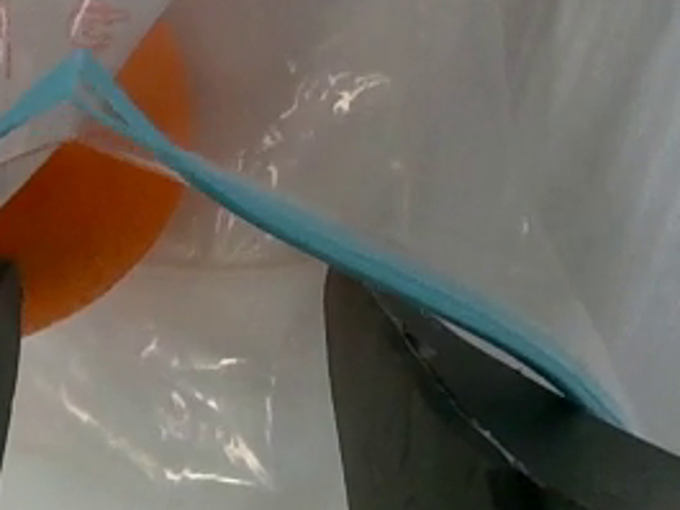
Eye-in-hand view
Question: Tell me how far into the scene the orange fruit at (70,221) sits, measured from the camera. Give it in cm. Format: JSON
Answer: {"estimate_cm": 15.1}

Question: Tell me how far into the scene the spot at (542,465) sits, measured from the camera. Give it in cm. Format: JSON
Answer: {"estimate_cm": 8.1}

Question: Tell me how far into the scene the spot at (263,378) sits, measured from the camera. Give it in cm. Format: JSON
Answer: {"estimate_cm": 20.2}

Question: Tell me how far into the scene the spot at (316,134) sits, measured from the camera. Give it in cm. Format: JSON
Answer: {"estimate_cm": 18.9}

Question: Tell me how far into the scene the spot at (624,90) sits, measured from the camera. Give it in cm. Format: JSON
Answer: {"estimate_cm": 17.2}

